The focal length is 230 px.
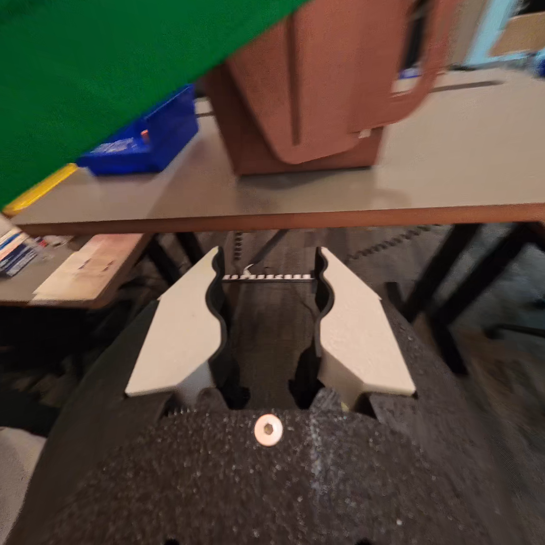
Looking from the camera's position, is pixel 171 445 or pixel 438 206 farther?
pixel 438 206

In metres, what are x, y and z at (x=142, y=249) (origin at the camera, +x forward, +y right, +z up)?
(0.830, -0.473, 0.082)

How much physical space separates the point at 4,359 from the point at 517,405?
2128mm

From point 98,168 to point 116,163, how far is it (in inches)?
2.27

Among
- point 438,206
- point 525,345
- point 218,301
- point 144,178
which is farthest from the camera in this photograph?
point 525,345

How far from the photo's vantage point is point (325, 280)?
10.3 cm

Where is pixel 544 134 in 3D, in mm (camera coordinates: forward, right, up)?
(428, 509, 259)

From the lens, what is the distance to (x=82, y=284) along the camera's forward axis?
2.297ft

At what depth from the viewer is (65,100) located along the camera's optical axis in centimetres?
10.9

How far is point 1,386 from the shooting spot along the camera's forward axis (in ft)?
1.592

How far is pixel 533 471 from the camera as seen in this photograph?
34.20 inches

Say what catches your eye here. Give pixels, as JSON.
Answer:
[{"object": "yellow bin", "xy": [38, 186]}]

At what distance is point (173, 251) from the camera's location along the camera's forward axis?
189.7cm

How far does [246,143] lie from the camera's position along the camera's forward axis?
0.395 meters

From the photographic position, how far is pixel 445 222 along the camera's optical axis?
0.347 metres

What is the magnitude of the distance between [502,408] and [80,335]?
6.496ft

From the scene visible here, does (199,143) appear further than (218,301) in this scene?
Yes

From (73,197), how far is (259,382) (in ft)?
3.493
